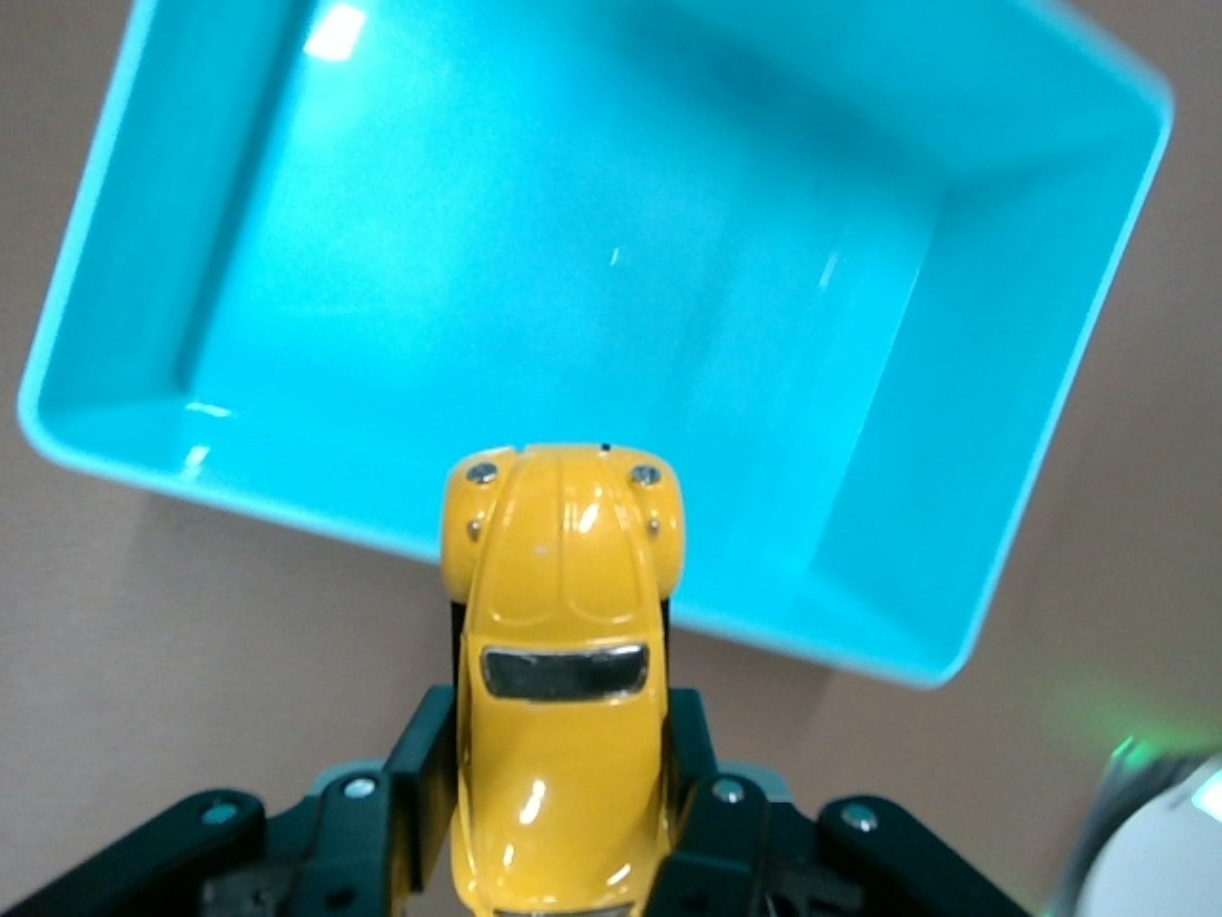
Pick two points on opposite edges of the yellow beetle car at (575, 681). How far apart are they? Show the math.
True size ≈ 3.8 cm
Endpoints: (457, 681), (667, 681)
Apparent size = 667 - 457 = 210 px
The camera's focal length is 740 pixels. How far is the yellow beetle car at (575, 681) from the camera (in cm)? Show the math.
Depth = focal length × true size / apparent size = 740 × 3.8 / 210 = 13.4 cm
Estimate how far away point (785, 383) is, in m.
0.365
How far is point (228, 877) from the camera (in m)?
0.102
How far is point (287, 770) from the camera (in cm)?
31.9
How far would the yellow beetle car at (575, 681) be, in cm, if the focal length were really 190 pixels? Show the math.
Depth = focal length × true size / apparent size = 190 × 3.8 / 210 = 3.4 cm
